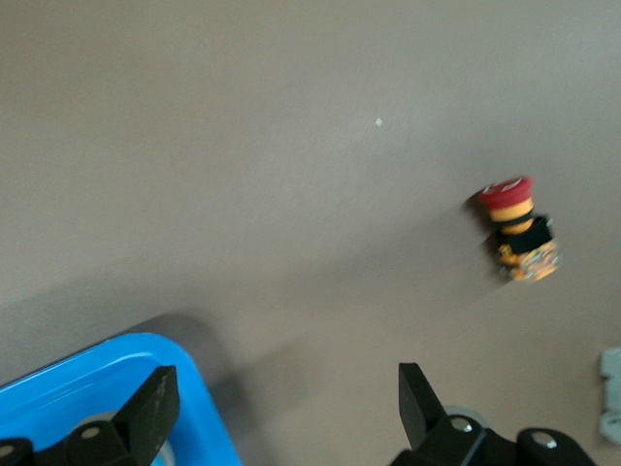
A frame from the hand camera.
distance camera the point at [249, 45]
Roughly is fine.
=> 27 cm
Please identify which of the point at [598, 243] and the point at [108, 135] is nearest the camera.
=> the point at [108, 135]
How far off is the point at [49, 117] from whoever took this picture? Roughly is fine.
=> 24 cm
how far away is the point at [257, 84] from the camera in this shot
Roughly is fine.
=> 27 cm
